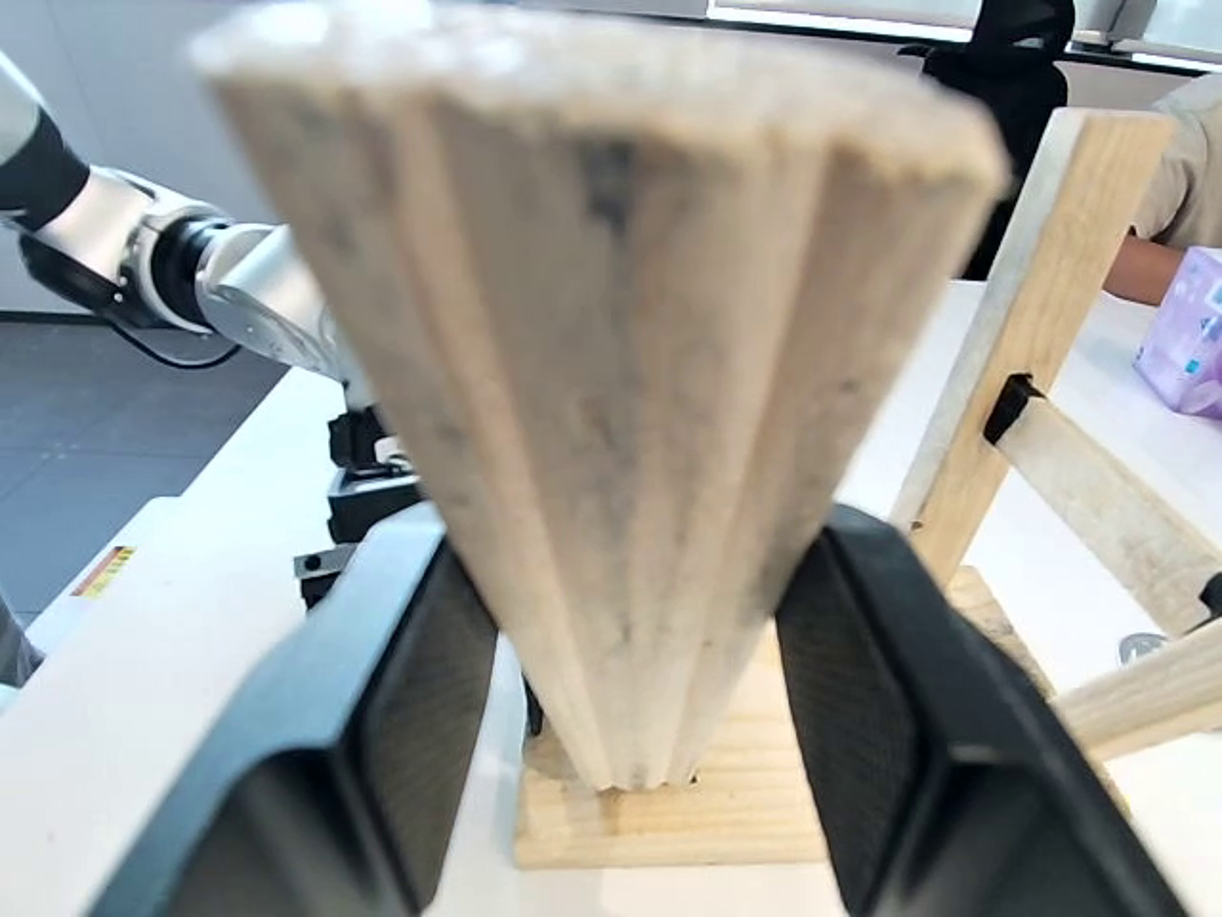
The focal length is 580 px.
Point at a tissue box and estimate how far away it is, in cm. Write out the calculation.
Position in the image: (1180, 352)
Opposite edges: (1178, 274), (1178, 411)
Size in the image = 411 - 274 = 137 px
True size: about 12.8 cm
Depth = focal length * true size / size in the image = 580 * 12.8 / 137 = 54.2 cm
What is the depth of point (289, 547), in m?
0.332
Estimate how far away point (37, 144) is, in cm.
26.2
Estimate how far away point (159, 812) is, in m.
0.047
